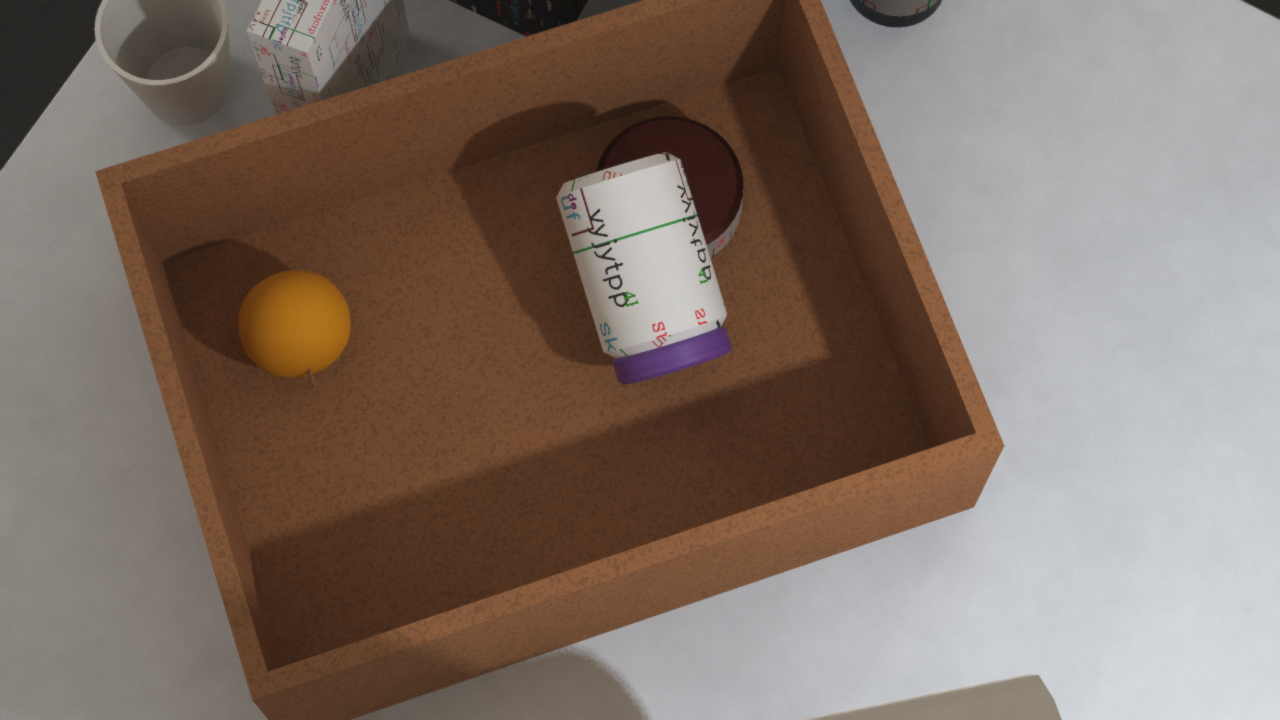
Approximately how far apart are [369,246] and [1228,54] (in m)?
0.522

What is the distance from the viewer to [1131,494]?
52.91 inches

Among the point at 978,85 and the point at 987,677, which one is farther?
the point at 978,85

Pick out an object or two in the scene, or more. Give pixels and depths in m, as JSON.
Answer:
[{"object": "box", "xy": [325, 47], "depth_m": 1.279}, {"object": "cup", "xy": [169, 53], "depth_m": 1.428}]

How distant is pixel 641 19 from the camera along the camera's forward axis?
4.284ft

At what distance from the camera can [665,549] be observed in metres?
1.211

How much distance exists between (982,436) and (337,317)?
0.360 meters

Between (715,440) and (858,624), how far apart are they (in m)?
0.130

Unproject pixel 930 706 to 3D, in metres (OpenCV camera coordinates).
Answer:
(0.078, 0.094, 0.648)

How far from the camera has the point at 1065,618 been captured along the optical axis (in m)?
1.321

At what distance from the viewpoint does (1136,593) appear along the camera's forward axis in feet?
4.350

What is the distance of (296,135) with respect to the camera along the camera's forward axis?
1293 millimetres

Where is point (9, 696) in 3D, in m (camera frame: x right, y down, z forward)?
(-0.343, 0.183, 1.308)

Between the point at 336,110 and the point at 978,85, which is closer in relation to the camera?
the point at 336,110

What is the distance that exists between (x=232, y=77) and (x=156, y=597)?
1.039 feet

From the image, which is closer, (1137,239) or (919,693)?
(919,693)

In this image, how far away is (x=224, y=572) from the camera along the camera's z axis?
1.207 meters

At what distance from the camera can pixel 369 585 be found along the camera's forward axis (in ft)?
4.346
